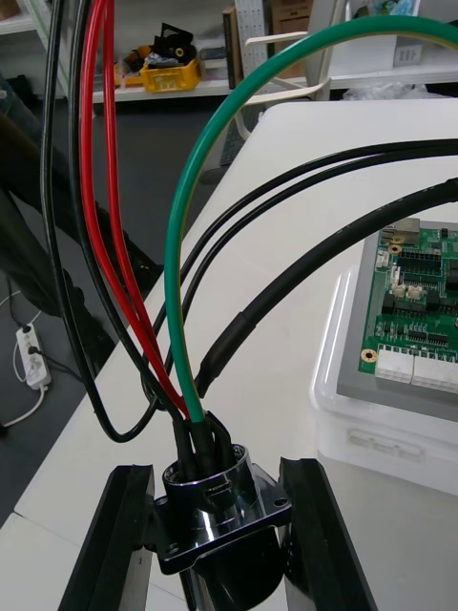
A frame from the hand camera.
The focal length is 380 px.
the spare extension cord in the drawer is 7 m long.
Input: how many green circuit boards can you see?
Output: there's one green circuit board.
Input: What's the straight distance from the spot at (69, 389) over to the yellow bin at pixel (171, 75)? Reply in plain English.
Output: The estimated distance from the yellow bin at pixel (171, 75) to the spot at (69, 389) is 2.25 m.
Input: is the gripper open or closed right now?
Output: closed around a metal connector
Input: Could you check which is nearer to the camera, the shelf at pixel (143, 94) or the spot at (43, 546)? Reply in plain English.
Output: From the camera's viewpoint, the closer of the shelf at pixel (143, 94) and the spot at (43, 546) is the spot at (43, 546).
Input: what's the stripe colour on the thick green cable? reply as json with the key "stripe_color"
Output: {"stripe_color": "yellow"}
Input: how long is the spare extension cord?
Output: the spare extension cord is 7 m long.
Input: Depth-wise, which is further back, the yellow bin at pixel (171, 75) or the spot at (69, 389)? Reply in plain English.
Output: In this photo, of the yellow bin at pixel (171, 75) and the spot at (69, 389), the more distant one is the yellow bin at pixel (171, 75).
